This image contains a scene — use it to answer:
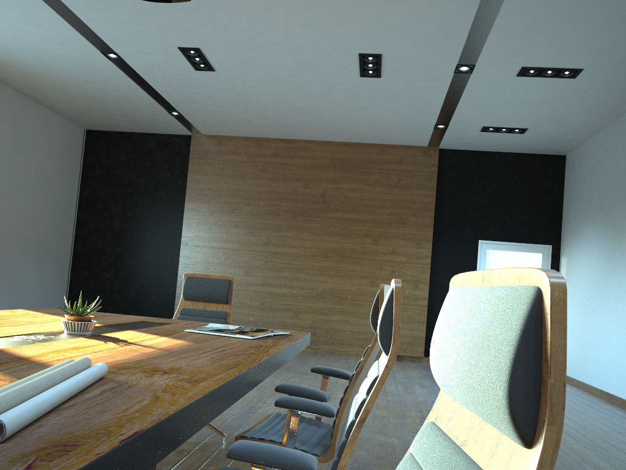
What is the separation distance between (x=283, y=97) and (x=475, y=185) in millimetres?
3794

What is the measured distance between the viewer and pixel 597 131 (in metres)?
7.86

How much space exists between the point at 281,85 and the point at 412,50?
198cm

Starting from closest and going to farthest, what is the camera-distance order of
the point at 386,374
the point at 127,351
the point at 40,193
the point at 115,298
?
the point at 386,374, the point at 127,351, the point at 40,193, the point at 115,298

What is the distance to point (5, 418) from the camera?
2.75 feet

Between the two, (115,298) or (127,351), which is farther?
(115,298)

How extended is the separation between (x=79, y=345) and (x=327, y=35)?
4.61 meters

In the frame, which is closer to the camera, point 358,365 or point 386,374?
point 386,374

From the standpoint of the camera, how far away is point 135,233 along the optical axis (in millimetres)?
9951

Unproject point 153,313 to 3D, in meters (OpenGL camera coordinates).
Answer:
(-2.90, -0.96, -9.82)

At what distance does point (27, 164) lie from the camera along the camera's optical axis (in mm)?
8647

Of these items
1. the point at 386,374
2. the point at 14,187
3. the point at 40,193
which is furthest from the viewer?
the point at 40,193

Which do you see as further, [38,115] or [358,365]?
[38,115]

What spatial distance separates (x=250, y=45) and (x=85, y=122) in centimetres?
498

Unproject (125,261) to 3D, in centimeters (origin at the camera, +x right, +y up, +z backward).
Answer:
(-345, -2, -994)

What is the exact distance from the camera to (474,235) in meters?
9.28

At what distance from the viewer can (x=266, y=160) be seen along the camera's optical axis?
9669mm

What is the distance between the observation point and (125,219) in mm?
9997

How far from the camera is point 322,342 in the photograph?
368 inches

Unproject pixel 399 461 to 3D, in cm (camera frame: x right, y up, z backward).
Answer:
(57, -132, -355)

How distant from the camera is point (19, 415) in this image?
2.88ft

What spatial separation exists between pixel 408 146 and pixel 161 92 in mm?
4193

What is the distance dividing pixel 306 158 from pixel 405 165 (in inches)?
68.0
